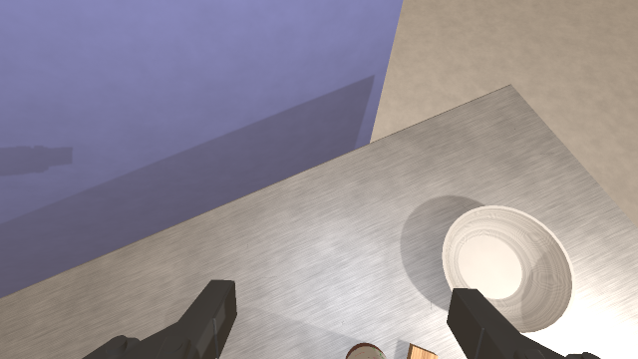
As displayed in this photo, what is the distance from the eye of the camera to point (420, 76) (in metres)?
1.410

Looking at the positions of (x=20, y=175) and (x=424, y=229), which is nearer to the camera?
(x=424, y=229)

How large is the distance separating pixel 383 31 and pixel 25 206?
3.007 feet

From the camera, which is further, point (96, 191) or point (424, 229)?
point (96, 191)

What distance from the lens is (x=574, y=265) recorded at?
0.275 meters

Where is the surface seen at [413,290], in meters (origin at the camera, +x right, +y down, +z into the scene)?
(0.101, 0.119, 0.278)

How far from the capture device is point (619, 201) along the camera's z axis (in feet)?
3.648

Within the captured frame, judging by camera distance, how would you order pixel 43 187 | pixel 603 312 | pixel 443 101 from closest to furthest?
pixel 603 312 → pixel 43 187 → pixel 443 101

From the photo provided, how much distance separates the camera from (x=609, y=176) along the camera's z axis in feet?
3.781

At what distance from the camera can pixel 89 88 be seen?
0.423 m

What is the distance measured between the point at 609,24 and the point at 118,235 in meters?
2.607

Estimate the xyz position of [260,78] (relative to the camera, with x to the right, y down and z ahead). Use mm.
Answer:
(-124, -214, 548)

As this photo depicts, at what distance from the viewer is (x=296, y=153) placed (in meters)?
0.905

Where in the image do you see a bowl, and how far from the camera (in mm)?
[511,266], 275 mm

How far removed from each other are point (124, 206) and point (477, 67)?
5.628 ft

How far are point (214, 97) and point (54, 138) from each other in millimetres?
294

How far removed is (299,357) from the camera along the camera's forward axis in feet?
0.868

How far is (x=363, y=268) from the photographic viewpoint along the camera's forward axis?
0.948 ft
